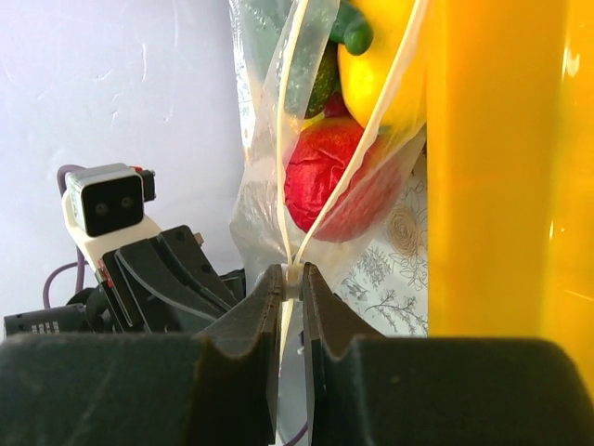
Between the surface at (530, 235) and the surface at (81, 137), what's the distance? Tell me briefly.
Looks like 66.1 centimeters.

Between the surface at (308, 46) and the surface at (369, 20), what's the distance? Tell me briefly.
Looks like 2.6 centimeters.

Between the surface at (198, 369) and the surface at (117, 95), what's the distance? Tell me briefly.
Looks like 67.9 centimeters.

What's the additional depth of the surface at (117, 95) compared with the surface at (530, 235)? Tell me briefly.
Around 44.3 centimeters deeper.

